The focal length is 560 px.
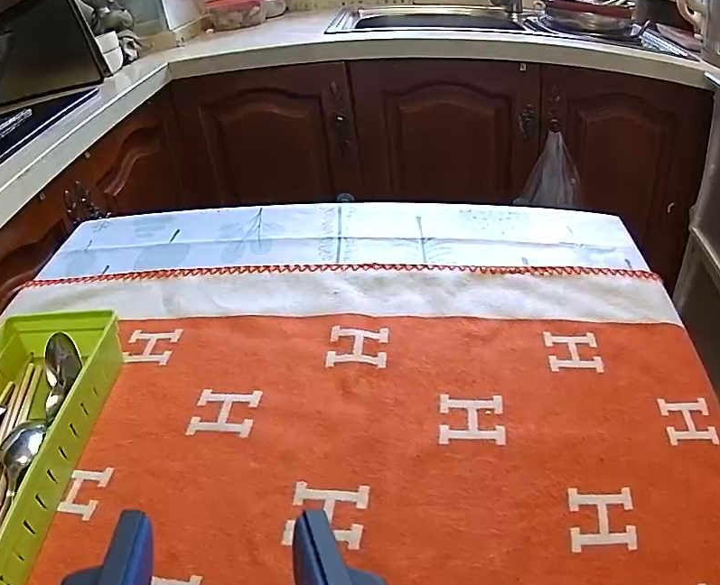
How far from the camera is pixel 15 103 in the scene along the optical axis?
96.1cm

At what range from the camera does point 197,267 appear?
0.543 m

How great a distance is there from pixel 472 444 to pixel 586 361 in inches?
5.14

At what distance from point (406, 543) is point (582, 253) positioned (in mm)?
367

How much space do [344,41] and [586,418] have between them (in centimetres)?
82.6

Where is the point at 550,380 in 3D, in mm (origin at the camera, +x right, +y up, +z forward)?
(145, -60, 396)

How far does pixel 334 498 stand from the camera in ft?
1.048

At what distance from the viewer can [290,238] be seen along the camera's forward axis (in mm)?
575

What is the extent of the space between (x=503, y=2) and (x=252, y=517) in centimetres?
135.5

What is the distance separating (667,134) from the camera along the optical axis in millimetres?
974

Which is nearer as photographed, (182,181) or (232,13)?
(182,181)

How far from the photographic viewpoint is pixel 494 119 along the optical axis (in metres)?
1.023

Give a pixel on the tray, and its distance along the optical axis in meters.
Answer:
[94, 384], 0.371 meters

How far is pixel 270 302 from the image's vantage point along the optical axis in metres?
0.479

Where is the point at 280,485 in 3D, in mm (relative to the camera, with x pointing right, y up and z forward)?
(-47, -120, 328)

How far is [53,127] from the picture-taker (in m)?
0.727

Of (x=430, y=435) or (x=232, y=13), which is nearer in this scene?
(x=430, y=435)

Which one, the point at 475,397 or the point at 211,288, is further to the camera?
the point at 211,288
